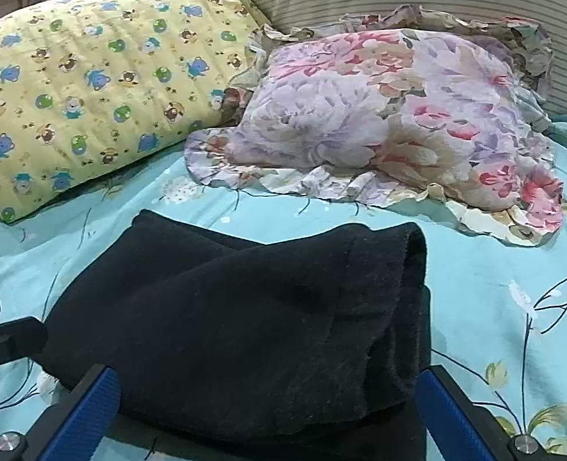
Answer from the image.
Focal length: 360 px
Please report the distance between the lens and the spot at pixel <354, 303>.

about 16 cm

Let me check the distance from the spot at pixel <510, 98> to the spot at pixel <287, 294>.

about 35 cm

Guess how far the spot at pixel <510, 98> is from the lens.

about 33 cm

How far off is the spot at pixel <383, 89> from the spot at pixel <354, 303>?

about 29 cm

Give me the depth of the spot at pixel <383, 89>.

about 37 cm

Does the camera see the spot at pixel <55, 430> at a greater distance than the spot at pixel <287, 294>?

nope

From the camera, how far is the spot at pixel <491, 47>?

about 33 cm

